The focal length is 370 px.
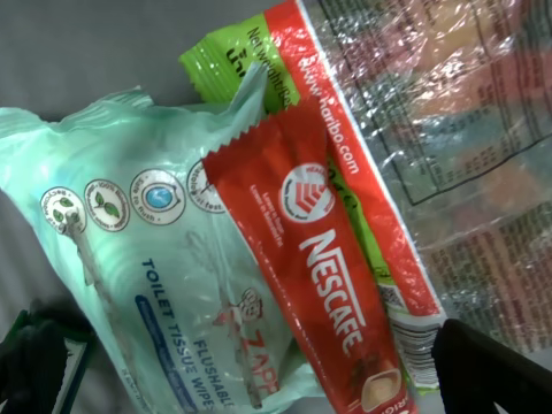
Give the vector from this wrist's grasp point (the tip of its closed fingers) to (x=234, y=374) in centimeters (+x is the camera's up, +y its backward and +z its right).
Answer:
(-1.6, -1.6, -0.6)

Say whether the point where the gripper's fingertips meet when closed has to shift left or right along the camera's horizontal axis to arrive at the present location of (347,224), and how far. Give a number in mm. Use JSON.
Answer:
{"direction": "right", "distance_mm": 26}

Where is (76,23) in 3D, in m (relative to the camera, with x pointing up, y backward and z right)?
(0.053, -0.104, -0.058)

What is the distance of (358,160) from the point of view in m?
0.10

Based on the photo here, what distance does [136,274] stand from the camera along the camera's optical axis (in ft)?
0.32

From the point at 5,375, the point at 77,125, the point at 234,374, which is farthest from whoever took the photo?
the point at 234,374

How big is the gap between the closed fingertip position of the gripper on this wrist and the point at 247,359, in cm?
1.8

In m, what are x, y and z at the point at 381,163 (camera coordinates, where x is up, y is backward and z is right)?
(0.011, -0.098, 0.027)

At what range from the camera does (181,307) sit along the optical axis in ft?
0.33

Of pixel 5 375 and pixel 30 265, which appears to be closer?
pixel 5 375

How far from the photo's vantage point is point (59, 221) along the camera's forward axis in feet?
0.32

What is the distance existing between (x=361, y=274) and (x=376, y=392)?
0.155 ft

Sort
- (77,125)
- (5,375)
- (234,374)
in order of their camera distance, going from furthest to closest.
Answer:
(234,374) → (77,125) → (5,375)

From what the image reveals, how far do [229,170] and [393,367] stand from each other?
8.8 cm

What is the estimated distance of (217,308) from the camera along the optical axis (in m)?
0.10

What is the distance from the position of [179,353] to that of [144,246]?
0.04 meters

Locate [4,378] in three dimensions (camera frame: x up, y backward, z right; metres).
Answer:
(-0.034, -0.069, -0.053)

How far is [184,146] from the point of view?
0.09m

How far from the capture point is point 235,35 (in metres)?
0.09

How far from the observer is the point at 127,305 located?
10.3 cm

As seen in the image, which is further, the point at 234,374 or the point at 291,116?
the point at 234,374

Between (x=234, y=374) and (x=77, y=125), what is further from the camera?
(x=234, y=374)

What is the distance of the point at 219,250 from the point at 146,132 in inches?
1.33

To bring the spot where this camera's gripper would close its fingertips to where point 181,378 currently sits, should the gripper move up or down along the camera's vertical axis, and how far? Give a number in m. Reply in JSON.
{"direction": "down", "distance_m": 0.019}

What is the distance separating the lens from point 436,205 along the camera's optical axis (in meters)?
0.10

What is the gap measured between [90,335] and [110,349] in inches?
1.29

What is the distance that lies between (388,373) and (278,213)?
0.07 metres
